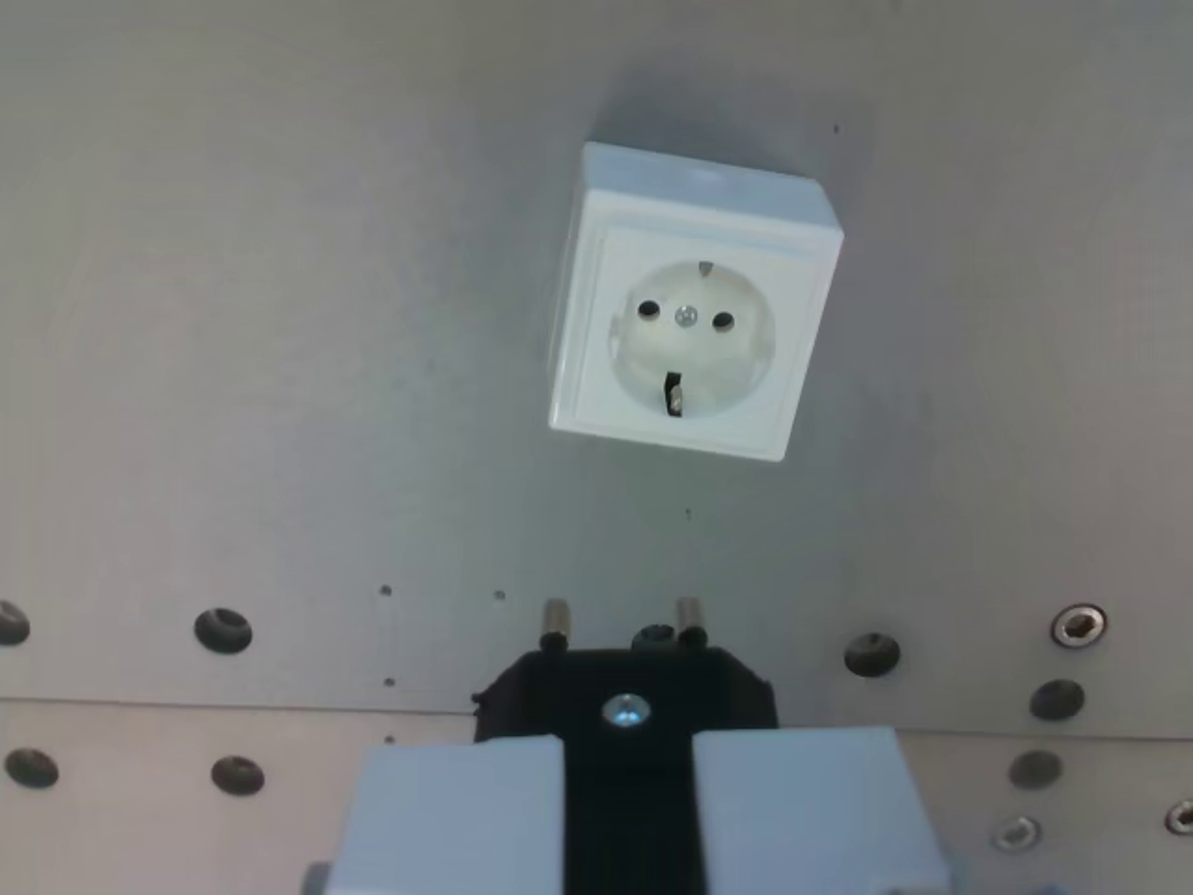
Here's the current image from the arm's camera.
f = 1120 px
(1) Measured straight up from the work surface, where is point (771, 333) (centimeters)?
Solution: approximately 5 cm
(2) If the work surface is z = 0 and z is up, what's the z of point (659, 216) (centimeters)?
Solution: approximately 5 cm
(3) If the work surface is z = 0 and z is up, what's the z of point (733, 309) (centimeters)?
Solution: approximately 4 cm
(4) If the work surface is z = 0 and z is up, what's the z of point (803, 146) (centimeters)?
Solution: approximately 0 cm
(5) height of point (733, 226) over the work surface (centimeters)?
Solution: approximately 5 cm
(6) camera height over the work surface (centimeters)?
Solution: approximately 30 cm
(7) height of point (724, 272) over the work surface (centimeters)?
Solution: approximately 4 cm
